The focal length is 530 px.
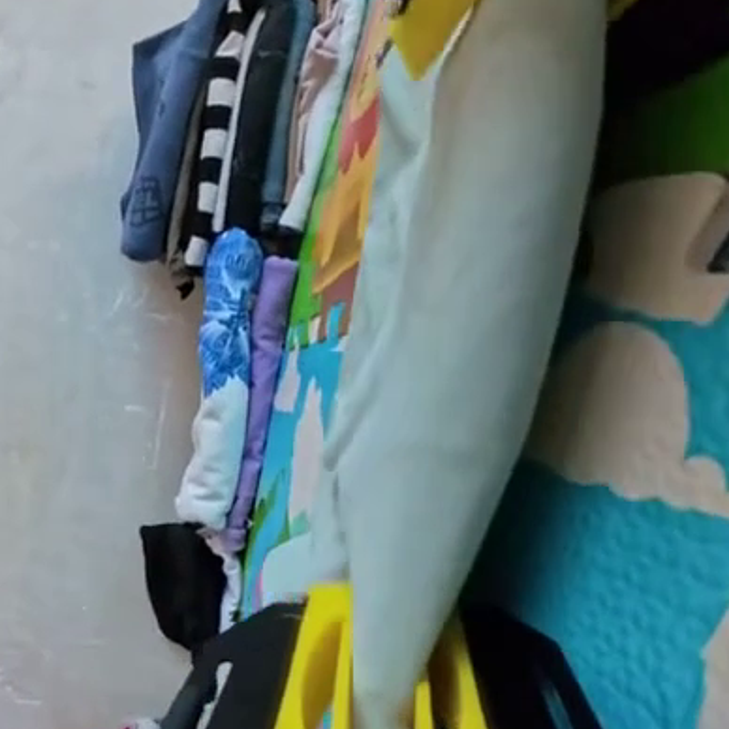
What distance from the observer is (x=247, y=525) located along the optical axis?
76.3 centimetres

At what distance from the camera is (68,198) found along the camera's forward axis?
3.498ft

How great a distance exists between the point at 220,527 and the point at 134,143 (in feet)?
2.875

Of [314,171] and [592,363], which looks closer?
[592,363]

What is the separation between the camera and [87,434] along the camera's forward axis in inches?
41.93

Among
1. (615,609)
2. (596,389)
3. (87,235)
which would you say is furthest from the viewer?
(87,235)

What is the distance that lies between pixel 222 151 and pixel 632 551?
77.4cm

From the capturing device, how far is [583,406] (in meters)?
0.155

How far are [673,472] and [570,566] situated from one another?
4.5cm

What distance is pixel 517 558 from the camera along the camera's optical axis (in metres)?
0.167

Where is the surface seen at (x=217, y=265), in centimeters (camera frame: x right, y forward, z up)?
(-19.7, 73.2, 14.2)

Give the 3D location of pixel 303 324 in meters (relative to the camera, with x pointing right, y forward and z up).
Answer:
(-0.072, 0.652, 0.050)

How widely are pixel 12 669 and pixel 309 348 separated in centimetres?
108.2

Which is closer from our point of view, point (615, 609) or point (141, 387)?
point (615, 609)

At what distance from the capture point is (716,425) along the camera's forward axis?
0.114m

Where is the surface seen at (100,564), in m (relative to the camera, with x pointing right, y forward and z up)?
(-0.602, 1.046, -0.402)

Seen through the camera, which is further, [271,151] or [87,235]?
[87,235]

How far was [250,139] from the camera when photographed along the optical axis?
0.769 metres

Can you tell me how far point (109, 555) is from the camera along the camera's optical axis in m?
1.057

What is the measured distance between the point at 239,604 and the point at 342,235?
0.568 metres

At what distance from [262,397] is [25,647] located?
2.879ft

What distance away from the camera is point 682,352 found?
0.127 metres

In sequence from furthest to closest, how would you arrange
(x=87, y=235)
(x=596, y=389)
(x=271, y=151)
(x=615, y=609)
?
(x=87, y=235), (x=271, y=151), (x=596, y=389), (x=615, y=609)
